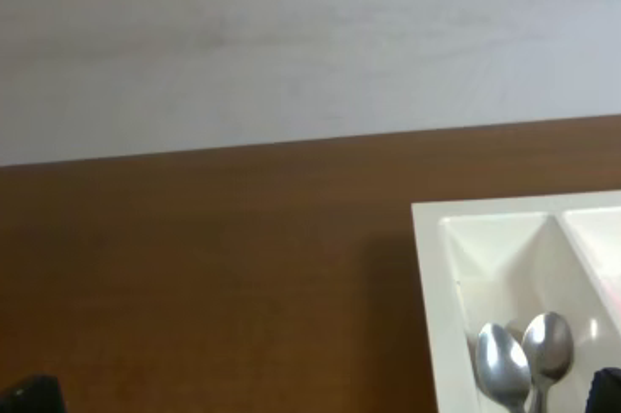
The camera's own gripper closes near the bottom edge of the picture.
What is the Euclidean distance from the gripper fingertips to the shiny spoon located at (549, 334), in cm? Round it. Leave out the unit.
24
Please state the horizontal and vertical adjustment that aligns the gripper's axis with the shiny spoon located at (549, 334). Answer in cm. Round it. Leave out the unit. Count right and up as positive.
(12, -12)
